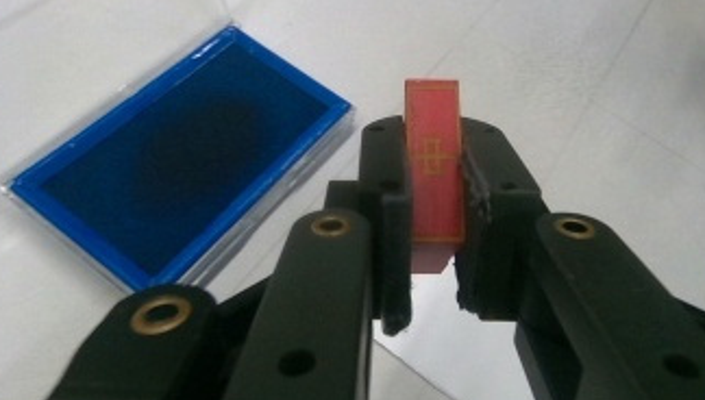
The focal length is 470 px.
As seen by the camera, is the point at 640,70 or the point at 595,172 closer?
the point at 595,172

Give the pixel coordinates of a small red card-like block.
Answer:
[434,172]

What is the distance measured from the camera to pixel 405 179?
0.291 ft

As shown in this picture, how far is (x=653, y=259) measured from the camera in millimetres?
241

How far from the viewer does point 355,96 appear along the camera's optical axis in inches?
10.65

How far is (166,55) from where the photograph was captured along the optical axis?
0.271 m

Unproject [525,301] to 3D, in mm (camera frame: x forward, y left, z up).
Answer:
(84, -32, -19)

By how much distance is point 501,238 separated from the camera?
0.273 feet

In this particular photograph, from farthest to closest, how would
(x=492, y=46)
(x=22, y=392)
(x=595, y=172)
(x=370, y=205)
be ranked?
(x=492, y=46) → (x=595, y=172) → (x=22, y=392) → (x=370, y=205)

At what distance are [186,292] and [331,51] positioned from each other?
0.239 metres

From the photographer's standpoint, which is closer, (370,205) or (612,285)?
(612,285)

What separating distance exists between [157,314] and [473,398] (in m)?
0.169

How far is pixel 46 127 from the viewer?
0.243 m

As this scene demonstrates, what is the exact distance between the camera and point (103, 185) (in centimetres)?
21.5

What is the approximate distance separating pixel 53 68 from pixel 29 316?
0.132m

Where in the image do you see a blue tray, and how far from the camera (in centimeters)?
(181,168), 22.3 centimeters

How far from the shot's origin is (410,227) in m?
0.085

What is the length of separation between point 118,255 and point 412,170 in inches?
5.87

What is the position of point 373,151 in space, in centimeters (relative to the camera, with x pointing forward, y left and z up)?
(10.0, -0.5, 1.0)
